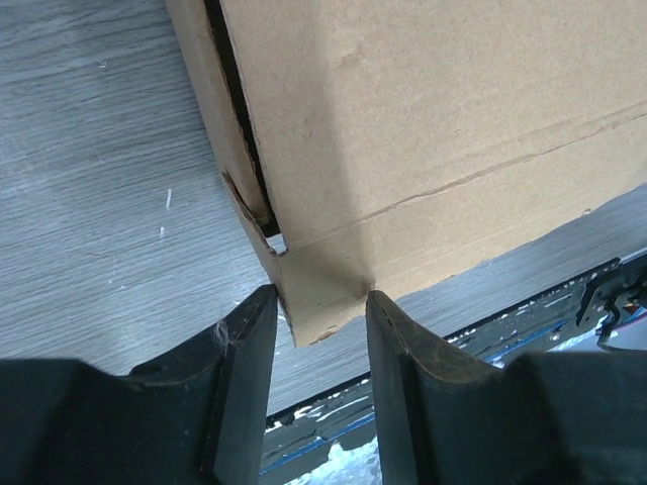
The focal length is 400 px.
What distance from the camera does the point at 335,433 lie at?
1.173ft

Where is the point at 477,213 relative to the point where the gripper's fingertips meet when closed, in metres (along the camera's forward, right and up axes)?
(0.004, 0.062, 0.029)

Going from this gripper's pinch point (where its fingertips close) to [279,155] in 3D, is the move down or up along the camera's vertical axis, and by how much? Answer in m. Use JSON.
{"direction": "up", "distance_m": 0.041}

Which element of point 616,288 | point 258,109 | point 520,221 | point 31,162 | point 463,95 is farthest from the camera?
point 616,288

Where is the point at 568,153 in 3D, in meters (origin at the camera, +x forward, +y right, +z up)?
(0.158, 0.098, 0.037)

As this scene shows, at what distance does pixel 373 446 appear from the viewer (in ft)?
1.318

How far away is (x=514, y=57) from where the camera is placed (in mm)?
124

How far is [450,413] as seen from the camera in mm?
52

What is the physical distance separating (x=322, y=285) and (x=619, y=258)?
0.409m

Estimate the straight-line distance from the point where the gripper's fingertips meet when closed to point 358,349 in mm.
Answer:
168

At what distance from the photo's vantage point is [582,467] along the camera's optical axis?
30mm

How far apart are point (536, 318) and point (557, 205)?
0.896ft

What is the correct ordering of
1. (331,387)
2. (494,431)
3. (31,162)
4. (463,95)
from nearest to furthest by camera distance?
(494,431)
(463,95)
(31,162)
(331,387)

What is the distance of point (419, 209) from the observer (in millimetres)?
140

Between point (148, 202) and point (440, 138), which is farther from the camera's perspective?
point (148, 202)

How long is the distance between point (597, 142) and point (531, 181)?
0.035m

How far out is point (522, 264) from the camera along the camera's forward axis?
334mm

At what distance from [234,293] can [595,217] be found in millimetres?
315

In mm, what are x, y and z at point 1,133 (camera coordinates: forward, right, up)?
(138, -114, 39)

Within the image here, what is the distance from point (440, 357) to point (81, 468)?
64 millimetres

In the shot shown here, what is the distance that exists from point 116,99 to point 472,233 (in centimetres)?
14.7

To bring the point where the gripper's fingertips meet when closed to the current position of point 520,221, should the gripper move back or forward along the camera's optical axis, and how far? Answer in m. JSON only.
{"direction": "forward", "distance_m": 0.019}

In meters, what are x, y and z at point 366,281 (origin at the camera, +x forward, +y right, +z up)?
(0.148, 0.016, -0.014)

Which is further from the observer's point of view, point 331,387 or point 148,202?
point 331,387

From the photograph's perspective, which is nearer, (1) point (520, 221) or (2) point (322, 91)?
(2) point (322, 91)

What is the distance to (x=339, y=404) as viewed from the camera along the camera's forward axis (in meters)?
0.336

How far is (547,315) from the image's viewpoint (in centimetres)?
41.1
